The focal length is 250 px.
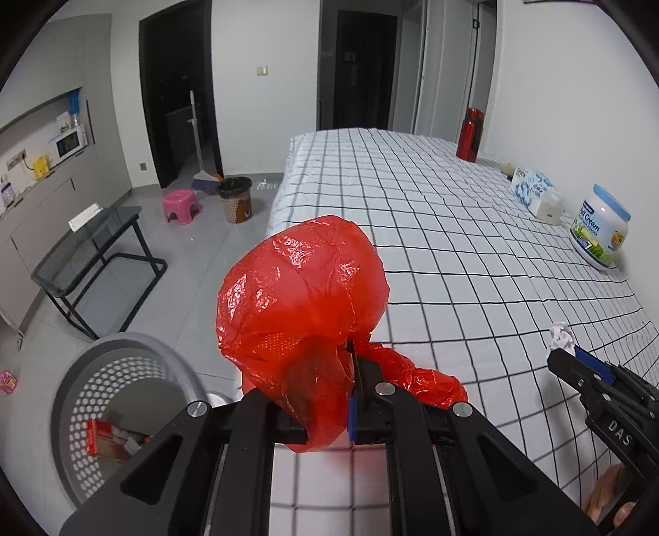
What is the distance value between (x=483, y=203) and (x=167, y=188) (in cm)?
287.7

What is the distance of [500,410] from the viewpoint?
16.4 centimetres

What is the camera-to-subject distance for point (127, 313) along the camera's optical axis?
1.07m

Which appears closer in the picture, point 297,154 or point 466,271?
point 466,271

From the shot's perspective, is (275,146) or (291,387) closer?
(291,387)

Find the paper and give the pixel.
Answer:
[560, 336]

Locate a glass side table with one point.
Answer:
(95, 243)

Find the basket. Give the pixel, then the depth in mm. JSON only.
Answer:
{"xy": [124, 371], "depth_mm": 247}

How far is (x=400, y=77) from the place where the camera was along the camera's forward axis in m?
2.36

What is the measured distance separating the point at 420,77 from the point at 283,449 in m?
2.72

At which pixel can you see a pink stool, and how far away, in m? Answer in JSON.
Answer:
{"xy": [181, 205], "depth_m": 1.617}

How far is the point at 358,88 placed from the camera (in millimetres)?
2756

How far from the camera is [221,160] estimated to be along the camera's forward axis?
2100 mm

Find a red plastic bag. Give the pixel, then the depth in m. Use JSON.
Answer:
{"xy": [305, 297], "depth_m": 0.081}

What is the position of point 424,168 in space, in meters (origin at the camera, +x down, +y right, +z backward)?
(-0.269, 0.235, -0.563)

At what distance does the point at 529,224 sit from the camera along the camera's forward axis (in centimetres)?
41.1

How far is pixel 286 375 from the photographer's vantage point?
0.07 metres

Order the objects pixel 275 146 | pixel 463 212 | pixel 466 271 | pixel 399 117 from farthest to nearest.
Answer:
pixel 399 117 → pixel 275 146 → pixel 463 212 → pixel 466 271

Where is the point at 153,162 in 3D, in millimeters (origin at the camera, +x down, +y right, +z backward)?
(-1225, -1912, -2025)

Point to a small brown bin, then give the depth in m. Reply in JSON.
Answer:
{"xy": [236, 198], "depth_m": 1.561}

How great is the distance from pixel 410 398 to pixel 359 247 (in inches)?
2.42

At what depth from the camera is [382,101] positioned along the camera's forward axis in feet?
9.45

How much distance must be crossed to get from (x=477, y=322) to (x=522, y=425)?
0.404ft
